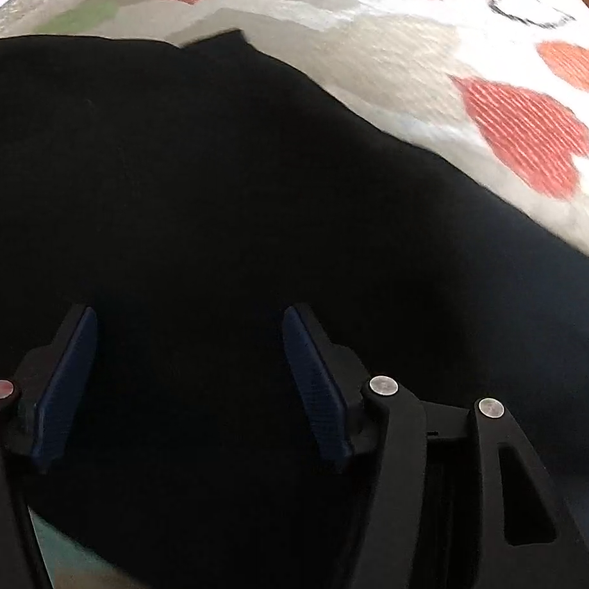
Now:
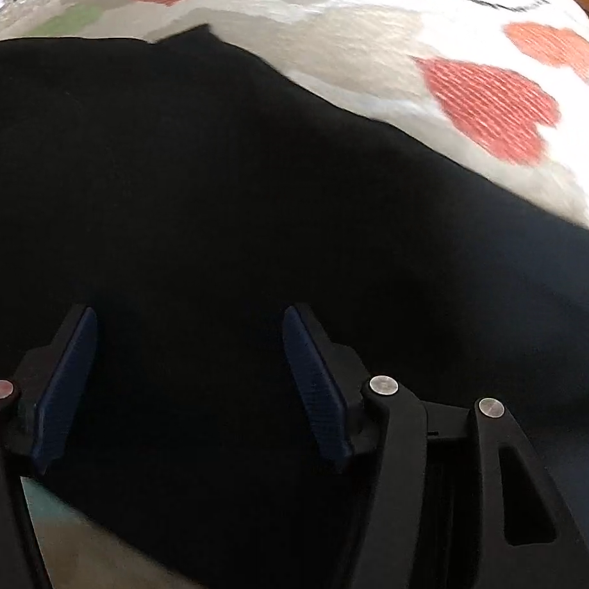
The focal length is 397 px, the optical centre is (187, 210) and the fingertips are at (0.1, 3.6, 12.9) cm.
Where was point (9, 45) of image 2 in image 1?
[20, 42]
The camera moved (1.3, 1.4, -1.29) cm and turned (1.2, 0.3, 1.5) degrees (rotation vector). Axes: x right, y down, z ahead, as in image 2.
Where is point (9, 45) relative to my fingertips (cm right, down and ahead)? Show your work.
Match in image 1: (20, 42)
Lens distortion: too large to triangulate
Depth ≈ 24.7 cm
Right of the camera ≈ -12.8 cm
Down from the camera ≈ -11.8 cm
From the fingertips = (right, down, depth) − fingertips = (-12.8, -11.8, 24.7) − (0.1, 3.6, 12.9) = (-12.9, -15.4, 11.8) cm
Between the fingers? no
